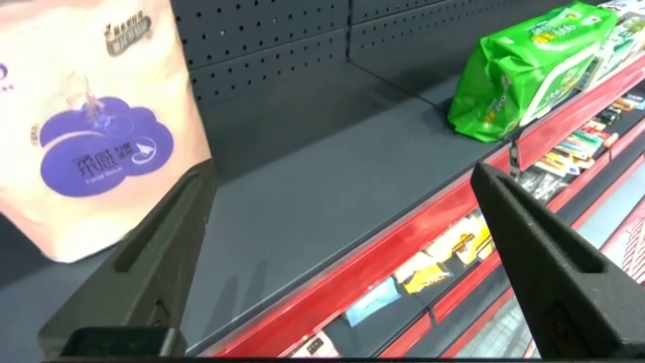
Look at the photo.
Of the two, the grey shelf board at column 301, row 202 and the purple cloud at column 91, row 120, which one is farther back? The grey shelf board
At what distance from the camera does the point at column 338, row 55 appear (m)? 0.564 m
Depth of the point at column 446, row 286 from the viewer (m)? 0.733 m
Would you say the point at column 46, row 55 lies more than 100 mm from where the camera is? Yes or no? Yes
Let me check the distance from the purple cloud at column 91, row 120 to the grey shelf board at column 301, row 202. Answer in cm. 18.2 cm
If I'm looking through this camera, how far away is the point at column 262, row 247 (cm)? 29.2 cm
